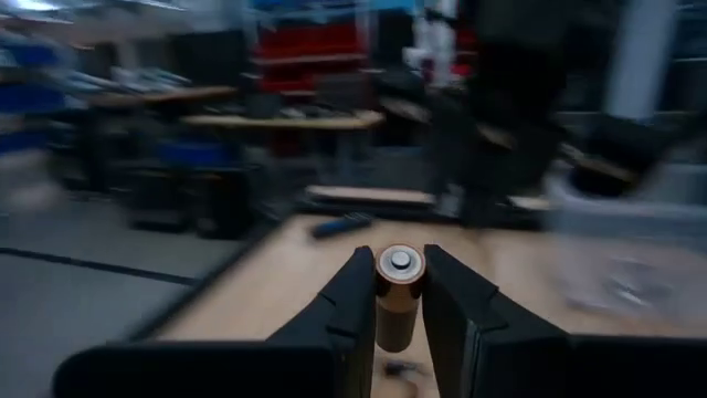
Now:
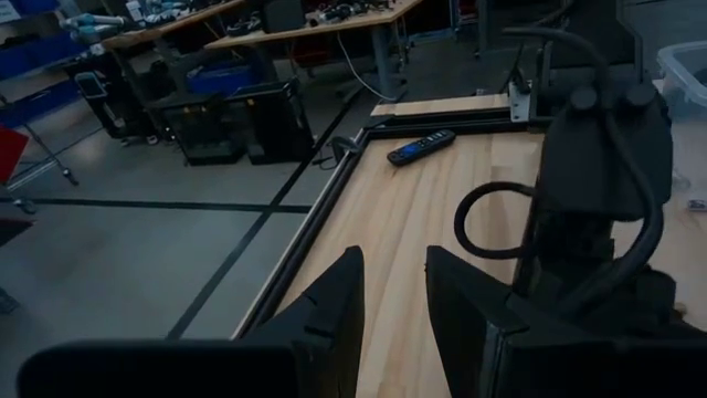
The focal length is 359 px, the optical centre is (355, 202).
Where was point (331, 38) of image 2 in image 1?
[303, 135]
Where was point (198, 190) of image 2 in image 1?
[133, 255]
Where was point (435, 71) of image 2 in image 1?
[397, 181]
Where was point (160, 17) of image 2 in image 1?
[150, 88]
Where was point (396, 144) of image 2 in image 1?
[318, 219]
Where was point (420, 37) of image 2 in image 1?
[387, 150]
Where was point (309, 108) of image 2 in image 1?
[272, 196]
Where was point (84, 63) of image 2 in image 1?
[63, 114]
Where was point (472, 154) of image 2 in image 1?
[386, 236]
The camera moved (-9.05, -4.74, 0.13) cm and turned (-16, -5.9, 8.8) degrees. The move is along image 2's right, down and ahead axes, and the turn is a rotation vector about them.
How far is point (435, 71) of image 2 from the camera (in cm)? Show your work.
In image 1: (397, 181)
Lens distortion: small
With the camera's turn undone = (397, 181) rotated by (16, 5.9, -8.8) degrees = (427, 65)
Parallax in x = 427 - 435 = -8 px, too small to triangulate
Depth by eye ≈ 335.6 cm
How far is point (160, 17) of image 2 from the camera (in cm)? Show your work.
In image 1: (150, 88)
Lens distortion: small
With the camera's turn undone = (150, 88) rotated by (16, 5.9, -8.8) degrees = (151, 9)
Parallax in x = 151 - 160 = -9 px, too small to triangulate
Depth by eye ≈ 314.5 cm
